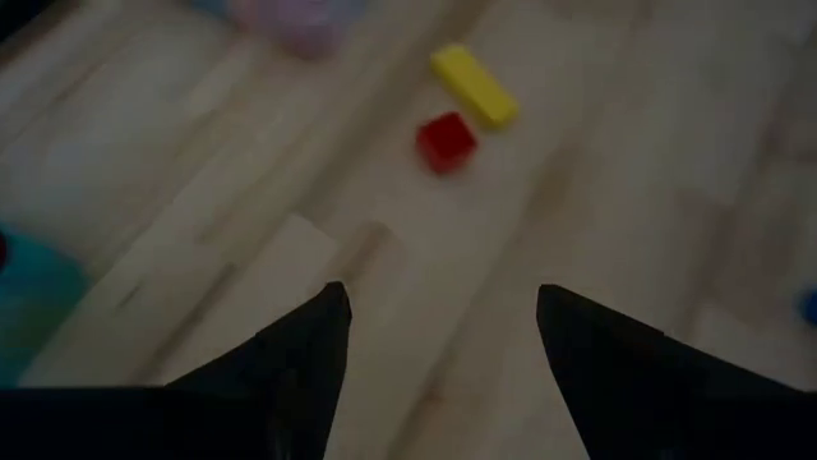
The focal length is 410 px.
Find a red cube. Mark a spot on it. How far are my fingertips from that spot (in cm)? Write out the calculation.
Where the fingertips would meet: at (449, 306), depth ≈ 11.0 cm
Red cube: at (446, 141), depth ≈ 28.1 cm
Forward = object depth - fingertip depth = 28.1 - 11.0 = 17.1 cm
Right of the fingertips ≈ 1.3 cm
Down from the fingertips ≈ -8.2 cm
Total distance = √(forward² + right² + down²) = √(17.1² + 1.3² + (-8.2)²) = 19.0 cm
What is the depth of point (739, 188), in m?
0.32
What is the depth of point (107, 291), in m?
0.26
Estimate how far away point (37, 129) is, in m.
0.28
